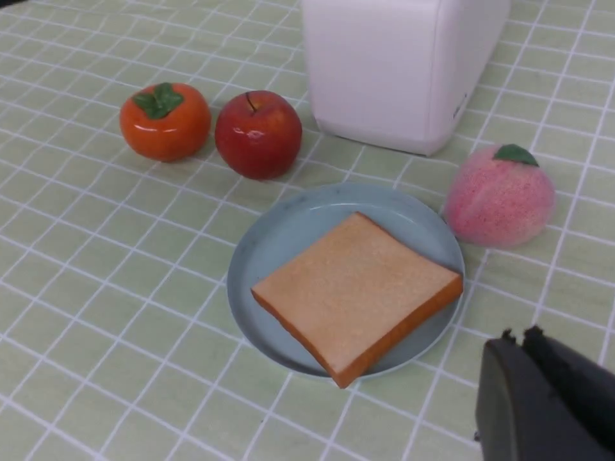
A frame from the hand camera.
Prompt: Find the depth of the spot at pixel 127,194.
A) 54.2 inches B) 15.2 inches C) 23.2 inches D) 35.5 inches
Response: C)

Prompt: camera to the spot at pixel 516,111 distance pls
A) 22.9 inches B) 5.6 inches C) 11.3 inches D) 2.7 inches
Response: A)

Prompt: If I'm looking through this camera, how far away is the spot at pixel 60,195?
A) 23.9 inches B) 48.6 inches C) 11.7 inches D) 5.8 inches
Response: A)

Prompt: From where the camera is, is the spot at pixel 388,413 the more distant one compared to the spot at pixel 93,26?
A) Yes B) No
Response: B)

